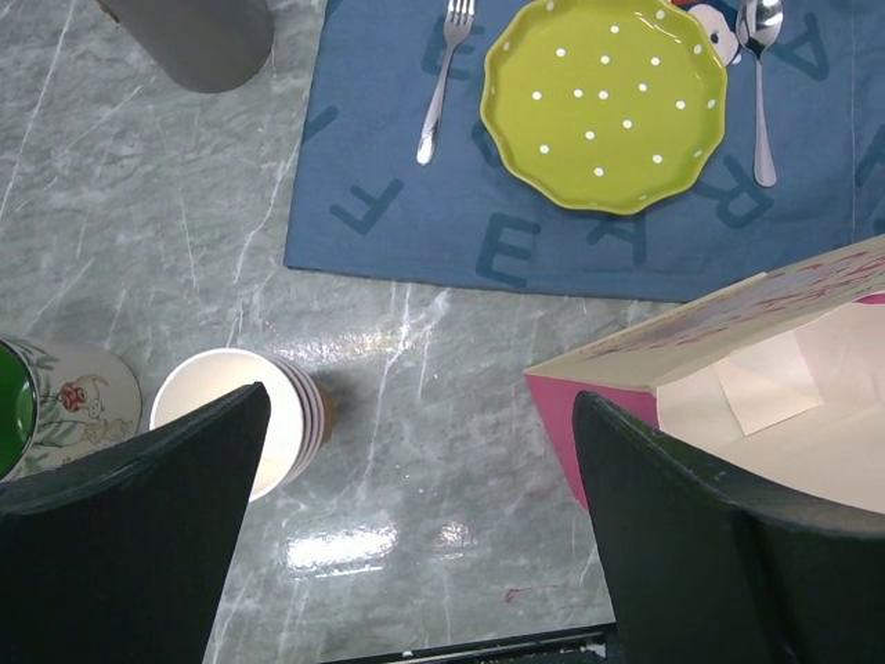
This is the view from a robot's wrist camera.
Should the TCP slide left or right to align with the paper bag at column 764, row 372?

Right.

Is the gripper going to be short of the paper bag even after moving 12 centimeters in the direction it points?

Yes.

